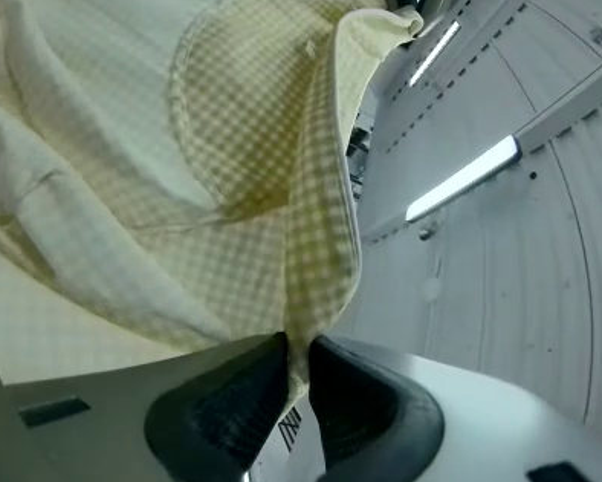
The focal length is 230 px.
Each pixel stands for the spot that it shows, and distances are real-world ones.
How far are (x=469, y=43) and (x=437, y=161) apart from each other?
1.877 m

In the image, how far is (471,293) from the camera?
151.4cm

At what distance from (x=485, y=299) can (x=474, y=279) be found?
0.641ft

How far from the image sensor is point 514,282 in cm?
119.5

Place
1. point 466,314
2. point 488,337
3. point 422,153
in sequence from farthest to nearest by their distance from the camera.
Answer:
point 422,153
point 466,314
point 488,337

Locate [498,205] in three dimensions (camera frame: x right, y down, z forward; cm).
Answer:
(156.5, -25.3, 147.4)

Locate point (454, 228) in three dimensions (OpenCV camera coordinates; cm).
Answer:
(142.0, -9.6, 189.7)

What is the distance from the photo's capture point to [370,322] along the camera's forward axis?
2.661m

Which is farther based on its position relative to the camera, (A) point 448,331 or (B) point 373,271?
(B) point 373,271

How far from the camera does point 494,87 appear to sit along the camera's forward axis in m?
1.701

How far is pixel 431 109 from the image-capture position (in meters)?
2.857

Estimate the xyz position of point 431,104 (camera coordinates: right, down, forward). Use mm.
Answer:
(2004, -2051, 2887)

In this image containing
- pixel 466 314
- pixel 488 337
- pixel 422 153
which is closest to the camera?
pixel 488 337

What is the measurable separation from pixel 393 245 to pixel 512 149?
6.129 ft

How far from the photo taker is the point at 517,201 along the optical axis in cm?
131.0

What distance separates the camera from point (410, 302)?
7.055ft

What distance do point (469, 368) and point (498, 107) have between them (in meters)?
2.325

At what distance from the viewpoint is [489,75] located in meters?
1.778

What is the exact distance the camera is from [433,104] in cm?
284.7

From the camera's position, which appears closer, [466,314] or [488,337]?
[488,337]

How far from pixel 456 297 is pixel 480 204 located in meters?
0.823

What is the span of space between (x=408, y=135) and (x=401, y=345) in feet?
10.288
